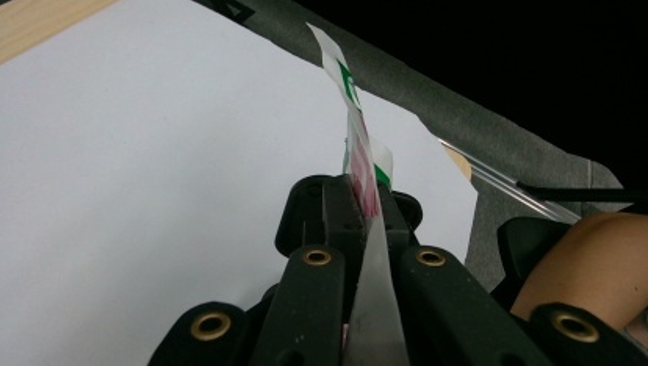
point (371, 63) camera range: 144.6 centimeters
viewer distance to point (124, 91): 35.5 centimeters
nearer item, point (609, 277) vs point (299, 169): Point (609, 277)
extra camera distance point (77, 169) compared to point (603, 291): 5.0 centimeters
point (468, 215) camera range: 38.5 centimeters
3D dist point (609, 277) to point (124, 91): 47.2 centimeters
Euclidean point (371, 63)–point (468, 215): 119.5 centimeters
